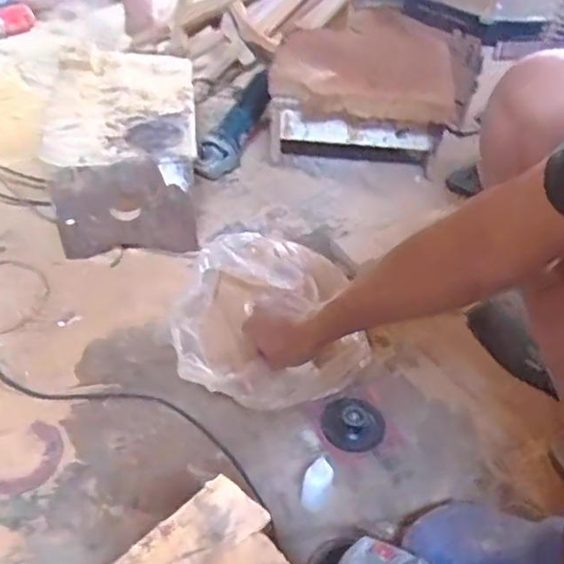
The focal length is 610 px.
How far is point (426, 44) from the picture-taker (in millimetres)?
1260

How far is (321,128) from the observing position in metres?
1.167

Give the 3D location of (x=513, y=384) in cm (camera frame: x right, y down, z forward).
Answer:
(32.3, 14.3, 83.7)

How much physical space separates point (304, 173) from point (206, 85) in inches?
14.43

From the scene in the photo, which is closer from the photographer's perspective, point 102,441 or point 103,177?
point 102,441

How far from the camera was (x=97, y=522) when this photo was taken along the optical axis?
66.2 cm

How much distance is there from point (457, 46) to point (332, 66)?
272 millimetres

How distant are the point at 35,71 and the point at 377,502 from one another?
4.570ft

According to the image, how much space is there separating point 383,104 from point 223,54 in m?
0.530

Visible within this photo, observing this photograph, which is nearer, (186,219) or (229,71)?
(186,219)

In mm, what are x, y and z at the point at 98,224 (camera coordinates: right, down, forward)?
(-298, -92, 990)

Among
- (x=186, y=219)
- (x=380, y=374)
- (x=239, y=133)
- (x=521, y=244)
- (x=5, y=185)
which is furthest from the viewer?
(x=239, y=133)

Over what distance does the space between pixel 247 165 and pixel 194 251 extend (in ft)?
0.965

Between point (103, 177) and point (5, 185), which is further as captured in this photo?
point (5, 185)

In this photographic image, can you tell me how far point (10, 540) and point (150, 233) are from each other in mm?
521

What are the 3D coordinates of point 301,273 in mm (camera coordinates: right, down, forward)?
(29, -13, 920)

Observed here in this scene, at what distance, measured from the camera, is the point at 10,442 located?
2.499 ft

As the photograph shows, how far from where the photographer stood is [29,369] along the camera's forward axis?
0.833m

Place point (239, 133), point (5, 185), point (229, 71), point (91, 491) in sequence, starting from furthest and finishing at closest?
point (229, 71) → point (239, 133) → point (5, 185) → point (91, 491)

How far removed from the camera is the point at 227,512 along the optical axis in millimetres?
513

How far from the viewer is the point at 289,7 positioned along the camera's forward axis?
140.6 cm

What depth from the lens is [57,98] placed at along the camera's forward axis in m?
1.041

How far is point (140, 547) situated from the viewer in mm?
481
